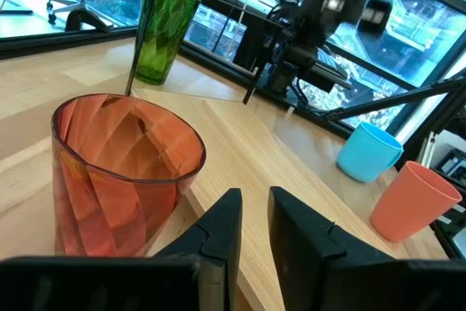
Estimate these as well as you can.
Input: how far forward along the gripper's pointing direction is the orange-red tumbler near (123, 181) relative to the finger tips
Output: 2.2 cm
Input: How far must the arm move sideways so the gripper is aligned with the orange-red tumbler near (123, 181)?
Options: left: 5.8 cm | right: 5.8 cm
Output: left: 5.8 cm
